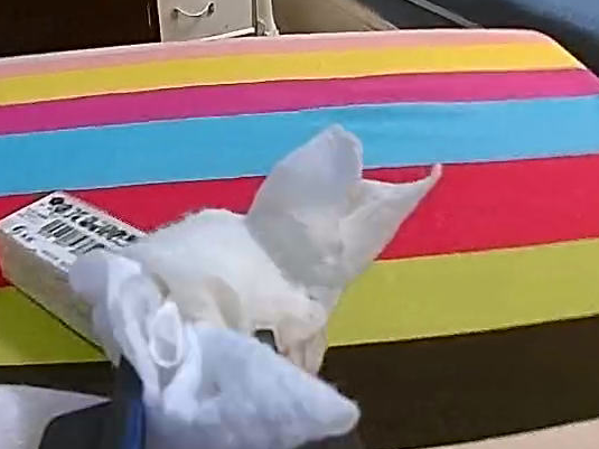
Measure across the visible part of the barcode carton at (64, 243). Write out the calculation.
True size ~ 4.1 cm
Opposite edges: (34, 299), (87, 202)
Size in the image = sqrt((87 - 34)**2 + (299 - 202)**2) = 111 px
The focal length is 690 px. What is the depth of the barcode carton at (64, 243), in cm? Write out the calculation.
Distance from the camera = focal length * true size / size in the image = 690 * 4.1 / 111 = 25.5 cm
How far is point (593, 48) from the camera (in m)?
0.88
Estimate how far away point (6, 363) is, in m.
0.22
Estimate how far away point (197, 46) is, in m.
0.45
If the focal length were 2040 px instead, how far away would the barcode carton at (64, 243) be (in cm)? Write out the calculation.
Distance from the camera = focal length * true size / size in the image = 2040 * 4.1 / 111 = 75.4 cm
